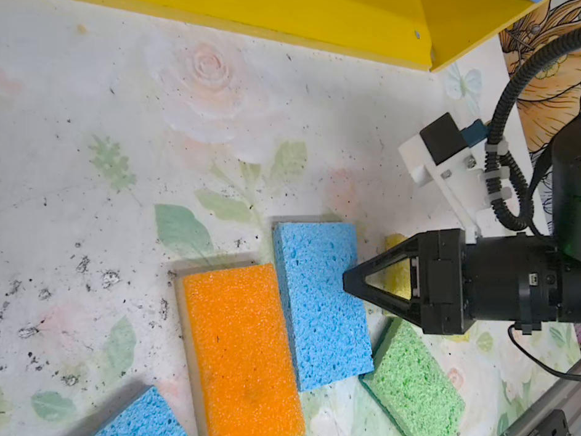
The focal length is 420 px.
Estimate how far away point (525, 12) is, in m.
0.442
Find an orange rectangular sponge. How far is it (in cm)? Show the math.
Pixel: (231, 311)
Endpoints: (190, 376), (291, 361)
Size in pixels = sqrt((291 - 190)^2 + (376 - 361)^2) = 102 px
Real size: about 6.9 cm
Distance from the camera = focal length * real size / size in pixels = 420 * 6.9 / 102 = 28.4 cm
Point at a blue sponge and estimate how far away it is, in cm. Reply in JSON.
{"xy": [314, 246], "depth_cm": 33.6}
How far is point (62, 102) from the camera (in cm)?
25.0
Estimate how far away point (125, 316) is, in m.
0.252
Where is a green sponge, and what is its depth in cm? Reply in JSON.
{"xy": [408, 383], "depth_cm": 37.2}
